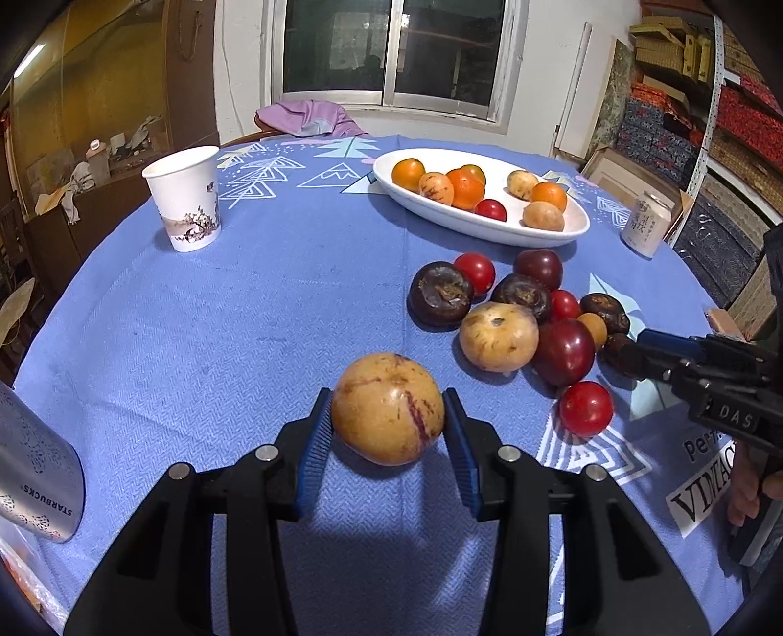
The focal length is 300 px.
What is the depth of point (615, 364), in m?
0.155
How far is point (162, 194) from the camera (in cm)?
17.9
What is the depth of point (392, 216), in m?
0.283
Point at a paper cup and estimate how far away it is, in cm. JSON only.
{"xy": [183, 179], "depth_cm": 17.9}
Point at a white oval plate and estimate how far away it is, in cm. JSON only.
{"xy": [436, 160], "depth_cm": 37.7}
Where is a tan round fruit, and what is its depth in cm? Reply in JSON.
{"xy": [387, 402], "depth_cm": 9.8}
